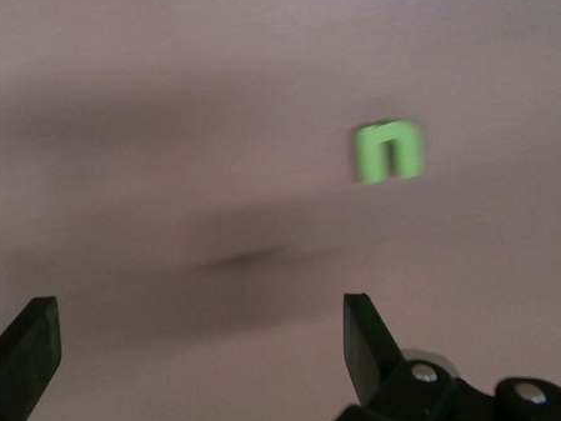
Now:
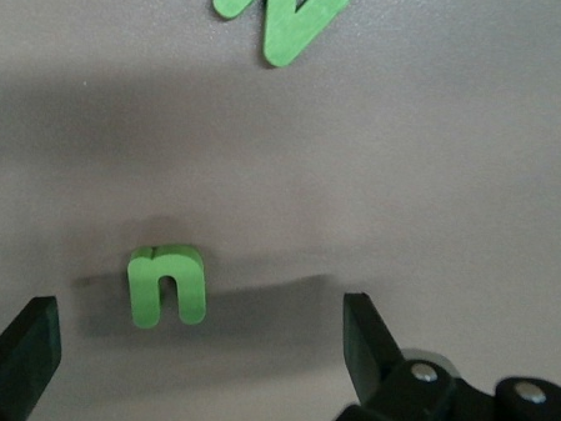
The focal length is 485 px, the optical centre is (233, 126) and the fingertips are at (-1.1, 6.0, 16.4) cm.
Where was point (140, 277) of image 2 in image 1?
[371, 142]
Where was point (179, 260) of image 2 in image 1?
[402, 127]
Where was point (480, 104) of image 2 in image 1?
out of view
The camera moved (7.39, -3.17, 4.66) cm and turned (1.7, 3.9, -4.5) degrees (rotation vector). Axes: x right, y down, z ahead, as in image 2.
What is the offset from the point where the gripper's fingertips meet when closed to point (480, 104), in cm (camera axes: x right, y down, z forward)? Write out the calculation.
Same point in image 1: out of view, so can't triangulate
Depth ≈ 15.3 cm
Right of the camera = (x - centre x) * depth / focal length = (480 - 233) * 15.3 / 485 = 7.8 cm
Down from the camera = (y - centre y) * depth / focal length = (104 - 126) * 15.3 / 485 = -0.7 cm
Offset = (right, down, depth) - fingertips = (7.8, -0.7, 15.3) - (-1.1, 6.0, 16.4) = (8.9, -6.7, -1.1) cm
Between the fingers? no
